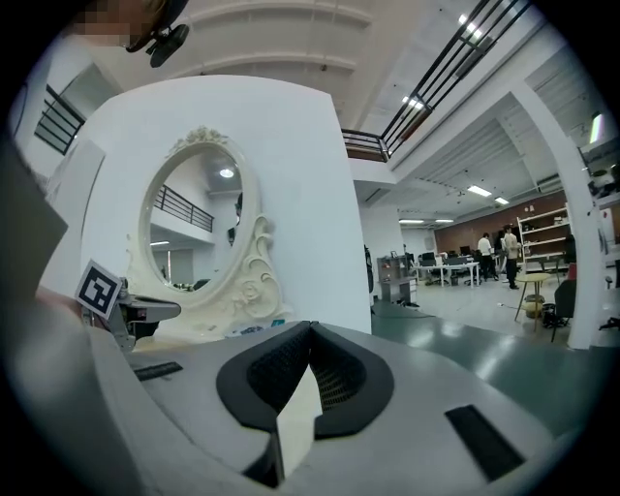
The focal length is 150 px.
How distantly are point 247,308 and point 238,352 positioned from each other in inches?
15.10

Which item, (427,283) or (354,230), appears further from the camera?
(427,283)

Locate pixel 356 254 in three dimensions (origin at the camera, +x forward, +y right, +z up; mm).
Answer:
(522, 173, -24)

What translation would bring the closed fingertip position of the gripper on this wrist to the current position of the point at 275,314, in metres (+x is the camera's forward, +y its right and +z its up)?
(0.293, -0.093, -0.142)

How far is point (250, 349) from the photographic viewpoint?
0.209 feet

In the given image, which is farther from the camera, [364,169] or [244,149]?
[364,169]

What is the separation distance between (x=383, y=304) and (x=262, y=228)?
133.79 inches

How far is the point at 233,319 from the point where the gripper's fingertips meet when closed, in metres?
0.388

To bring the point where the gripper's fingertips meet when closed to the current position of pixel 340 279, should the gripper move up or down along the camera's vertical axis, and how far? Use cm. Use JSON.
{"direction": "down", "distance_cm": 5.8}

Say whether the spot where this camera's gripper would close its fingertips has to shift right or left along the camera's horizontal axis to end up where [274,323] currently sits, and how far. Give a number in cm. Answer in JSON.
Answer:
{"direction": "left", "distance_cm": 9.3}

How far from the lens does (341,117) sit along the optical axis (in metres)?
3.692

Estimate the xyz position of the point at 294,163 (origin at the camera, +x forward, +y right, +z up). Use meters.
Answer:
(0.533, -0.060, 0.337)

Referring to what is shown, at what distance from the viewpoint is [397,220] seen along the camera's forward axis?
3943 millimetres

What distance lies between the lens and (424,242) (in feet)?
15.768

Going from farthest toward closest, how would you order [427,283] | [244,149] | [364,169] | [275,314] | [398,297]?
[427,283], [398,297], [364,169], [244,149], [275,314]

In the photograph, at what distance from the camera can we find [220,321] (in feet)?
1.222

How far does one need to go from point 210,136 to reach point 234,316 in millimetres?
672

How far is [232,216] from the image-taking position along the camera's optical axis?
46.5 centimetres

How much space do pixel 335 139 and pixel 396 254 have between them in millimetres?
3992

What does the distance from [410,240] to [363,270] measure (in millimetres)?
5437

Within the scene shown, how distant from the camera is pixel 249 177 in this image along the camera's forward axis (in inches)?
17.25

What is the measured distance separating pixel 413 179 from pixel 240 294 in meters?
3.619

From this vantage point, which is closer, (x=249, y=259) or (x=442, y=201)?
(x=249, y=259)

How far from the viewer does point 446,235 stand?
445.7 cm

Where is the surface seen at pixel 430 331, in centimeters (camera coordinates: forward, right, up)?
(152.9, 168.6, -117.7)

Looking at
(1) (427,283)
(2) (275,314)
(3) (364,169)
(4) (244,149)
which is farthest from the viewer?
(1) (427,283)

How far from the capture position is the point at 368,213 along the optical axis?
12.385 ft
